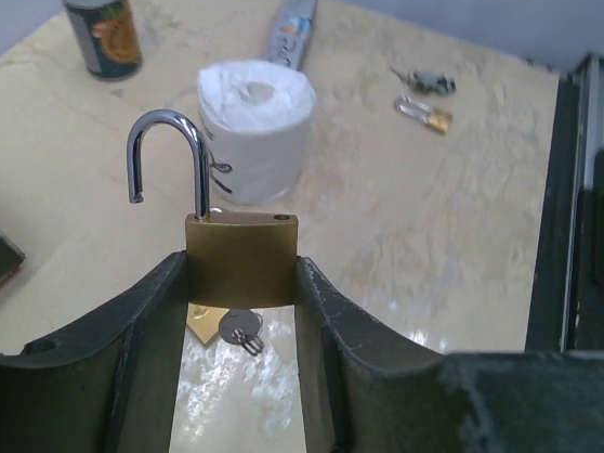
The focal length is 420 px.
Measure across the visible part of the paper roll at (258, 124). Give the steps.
Real span ≈ 14.2 cm
Edges: (255, 61), (263, 201)
Span in the image = √((263 − 255)² + (201 − 61)²) = 140 px
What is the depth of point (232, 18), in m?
0.63
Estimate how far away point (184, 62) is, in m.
0.57
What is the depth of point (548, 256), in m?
0.44
